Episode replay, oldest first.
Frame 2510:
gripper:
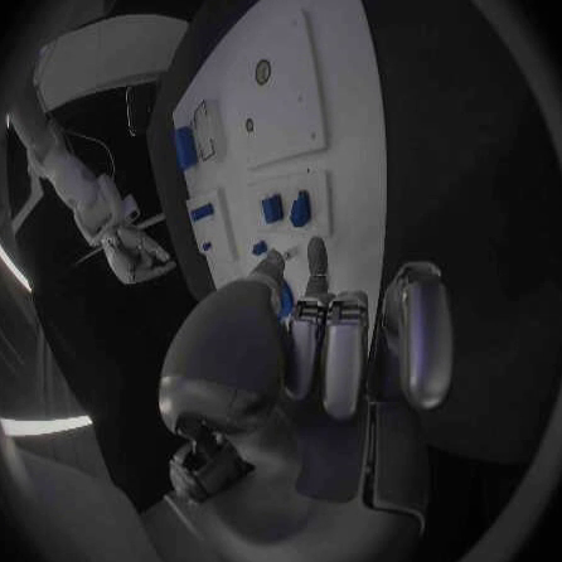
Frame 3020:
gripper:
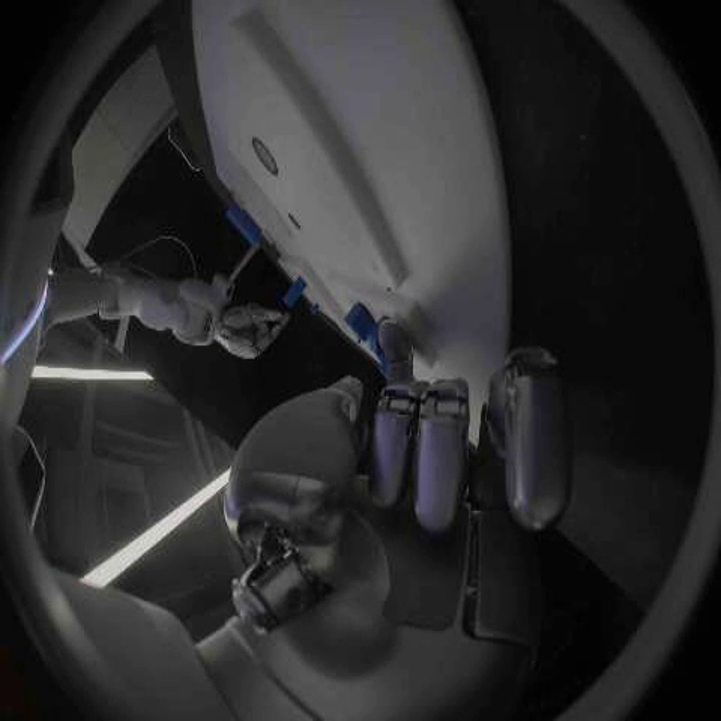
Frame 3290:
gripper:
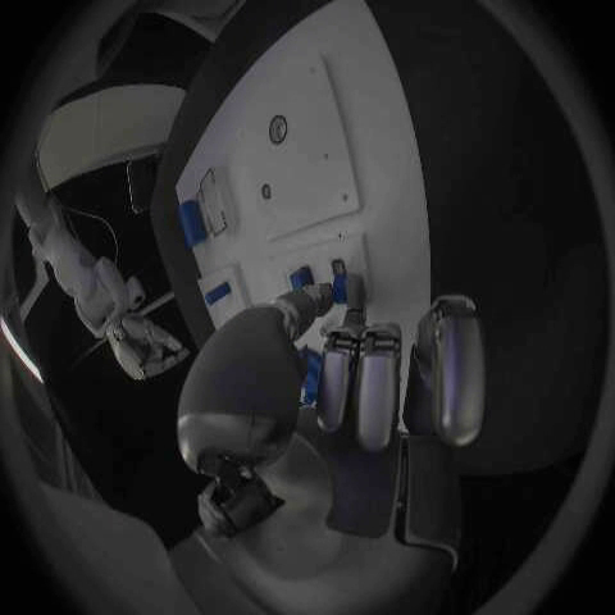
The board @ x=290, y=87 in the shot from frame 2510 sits 12 centimeters from the camera.
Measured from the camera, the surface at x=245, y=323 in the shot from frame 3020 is 41 centimeters away.
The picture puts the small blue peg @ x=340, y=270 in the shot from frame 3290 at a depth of 15 centimeters.
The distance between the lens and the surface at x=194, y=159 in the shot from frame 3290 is 21 centimeters.
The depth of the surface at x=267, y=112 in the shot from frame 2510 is 14 centimeters.
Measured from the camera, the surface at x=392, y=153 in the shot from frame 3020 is 5 centimeters away.
